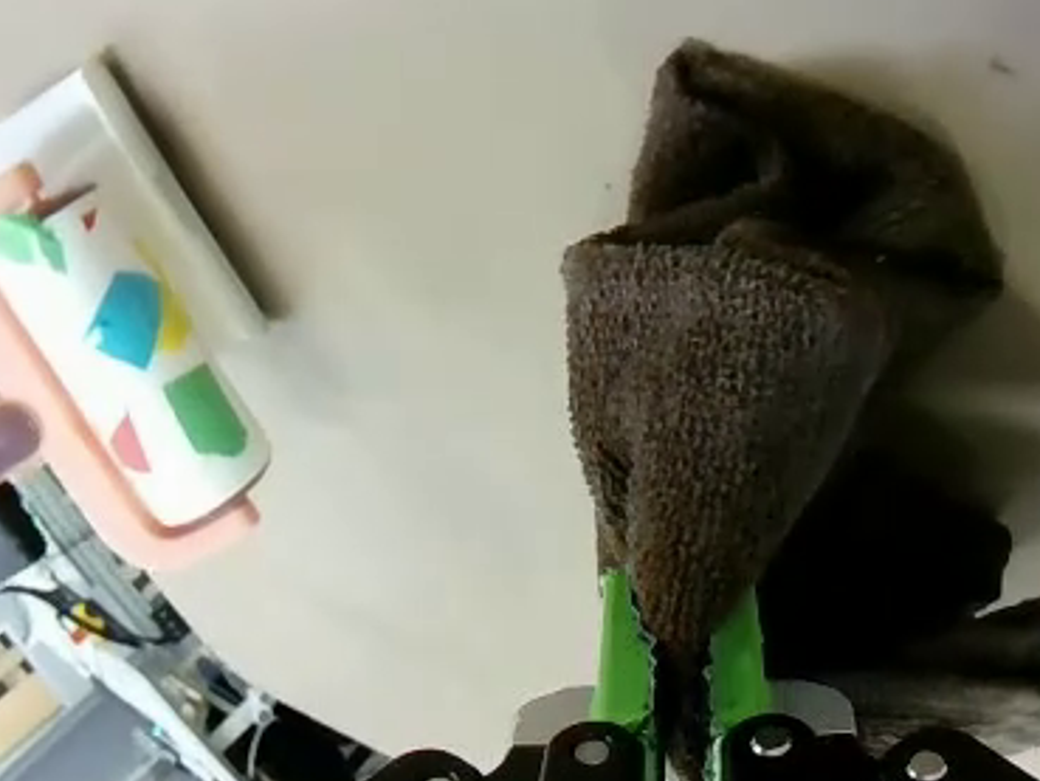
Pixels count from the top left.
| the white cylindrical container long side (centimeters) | 10 |
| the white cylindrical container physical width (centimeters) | 4 |
